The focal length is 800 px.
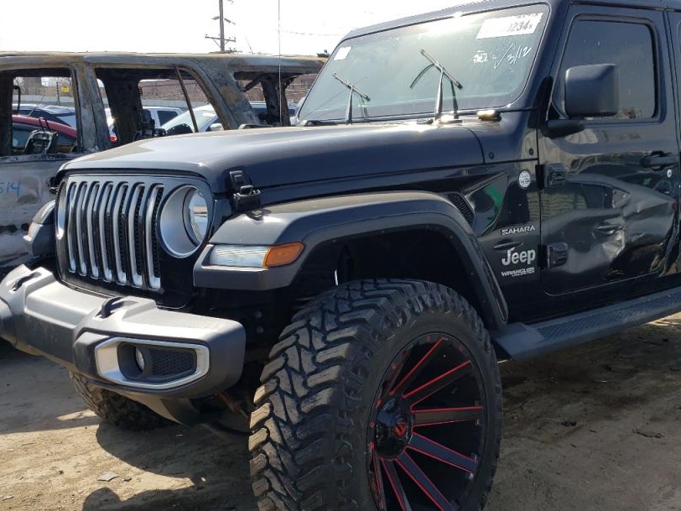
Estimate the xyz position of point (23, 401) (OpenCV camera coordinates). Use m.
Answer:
(-1.84, 0.86, 4.84)

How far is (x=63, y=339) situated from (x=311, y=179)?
3.26 ft

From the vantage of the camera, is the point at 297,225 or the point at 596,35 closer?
the point at 297,225

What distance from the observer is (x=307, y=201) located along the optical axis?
268 centimetres

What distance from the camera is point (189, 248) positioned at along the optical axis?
2.71 m

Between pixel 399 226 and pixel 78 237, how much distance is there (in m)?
1.29

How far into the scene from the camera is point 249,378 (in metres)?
2.99

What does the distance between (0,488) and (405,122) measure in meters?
2.41

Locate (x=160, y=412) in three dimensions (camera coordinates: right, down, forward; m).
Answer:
(-0.60, 0.53, 2.74)

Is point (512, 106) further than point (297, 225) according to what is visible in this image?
Yes

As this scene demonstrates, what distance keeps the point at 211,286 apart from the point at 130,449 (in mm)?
1868

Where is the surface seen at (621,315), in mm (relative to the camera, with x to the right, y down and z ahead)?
(1324, 283, 3665)

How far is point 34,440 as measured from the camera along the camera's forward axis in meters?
4.22

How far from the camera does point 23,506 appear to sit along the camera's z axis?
348 centimetres

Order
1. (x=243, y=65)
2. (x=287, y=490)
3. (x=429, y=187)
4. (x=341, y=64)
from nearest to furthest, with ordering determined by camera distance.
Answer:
(x=287, y=490) → (x=429, y=187) → (x=341, y=64) → (x=243, y=65)

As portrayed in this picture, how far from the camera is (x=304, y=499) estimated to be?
237 cm

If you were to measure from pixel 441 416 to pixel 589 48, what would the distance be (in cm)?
193

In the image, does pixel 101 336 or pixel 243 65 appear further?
pixel 243 65

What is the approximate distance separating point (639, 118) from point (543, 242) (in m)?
0.96

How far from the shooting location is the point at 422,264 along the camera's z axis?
10.2 feet

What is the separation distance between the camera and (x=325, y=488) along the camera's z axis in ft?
7.75

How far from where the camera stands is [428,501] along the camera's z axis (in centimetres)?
279

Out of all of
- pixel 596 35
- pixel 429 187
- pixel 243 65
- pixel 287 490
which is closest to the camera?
pixel 287 490
